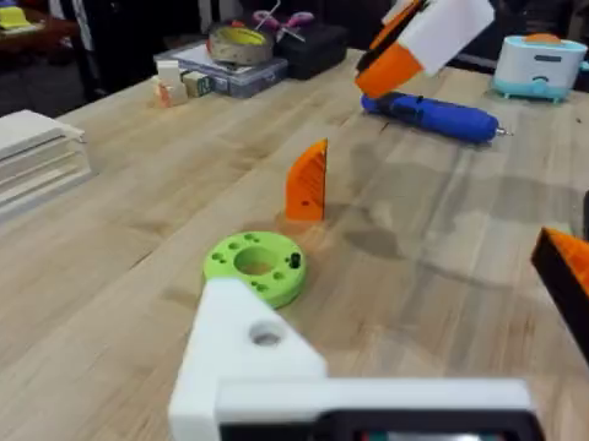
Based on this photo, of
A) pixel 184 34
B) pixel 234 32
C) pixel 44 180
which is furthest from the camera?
pixel 184 34

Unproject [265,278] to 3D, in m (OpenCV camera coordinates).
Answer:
(-0.024, 0.049, 0.376)

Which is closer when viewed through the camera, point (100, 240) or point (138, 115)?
point (100, 240)

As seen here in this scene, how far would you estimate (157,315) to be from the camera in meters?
0.370

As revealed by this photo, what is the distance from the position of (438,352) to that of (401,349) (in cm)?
2.9

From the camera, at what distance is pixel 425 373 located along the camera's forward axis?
0.326 metres

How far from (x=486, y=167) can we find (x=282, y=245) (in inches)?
12.60

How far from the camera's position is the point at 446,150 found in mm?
608

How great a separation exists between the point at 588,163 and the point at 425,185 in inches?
9.83

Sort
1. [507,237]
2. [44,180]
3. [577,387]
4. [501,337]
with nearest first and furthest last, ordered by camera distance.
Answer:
[577,387] → [501,337] → [507,237] → [44,180]

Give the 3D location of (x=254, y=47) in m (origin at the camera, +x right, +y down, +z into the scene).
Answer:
(-0.064, -0.285, 0.743)

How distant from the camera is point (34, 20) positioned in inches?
57.24

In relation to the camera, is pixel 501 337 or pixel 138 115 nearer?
pixel 501 337

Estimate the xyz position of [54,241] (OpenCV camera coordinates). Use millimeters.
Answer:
(-228, 21, 445)

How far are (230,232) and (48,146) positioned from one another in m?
0.228

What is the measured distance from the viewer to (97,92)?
8.270 feet

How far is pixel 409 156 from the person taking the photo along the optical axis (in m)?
0.590

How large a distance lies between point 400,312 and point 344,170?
0.771 ft

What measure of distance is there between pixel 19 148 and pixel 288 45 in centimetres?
46.2

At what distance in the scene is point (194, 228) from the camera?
0.462 m

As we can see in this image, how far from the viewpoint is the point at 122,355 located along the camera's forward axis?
13.37 inches

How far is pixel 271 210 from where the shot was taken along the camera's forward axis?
0.489m

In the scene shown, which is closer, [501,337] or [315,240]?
[501,337]
